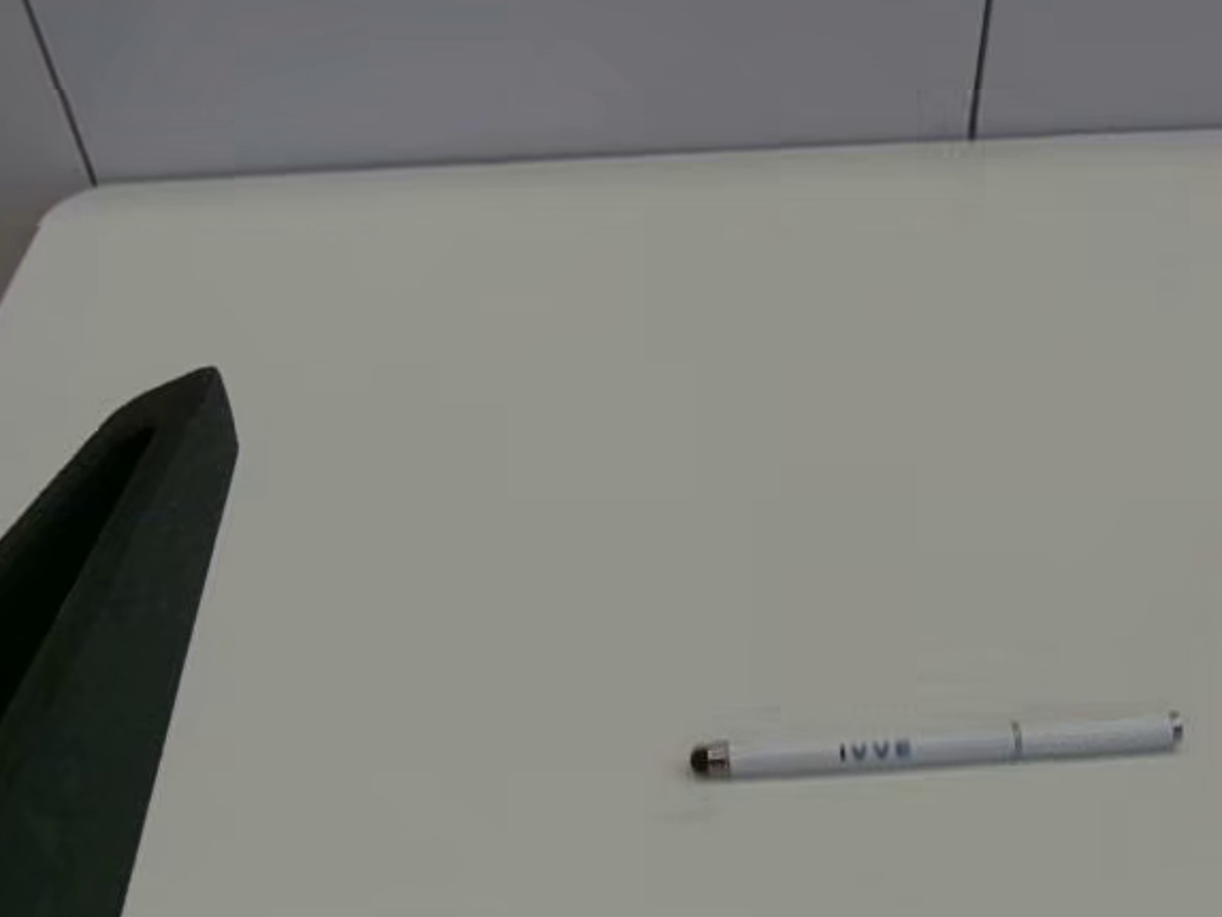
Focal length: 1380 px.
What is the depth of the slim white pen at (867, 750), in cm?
39.6
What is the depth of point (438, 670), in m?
0.430
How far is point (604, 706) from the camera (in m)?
0.416
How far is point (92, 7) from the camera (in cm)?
57.5
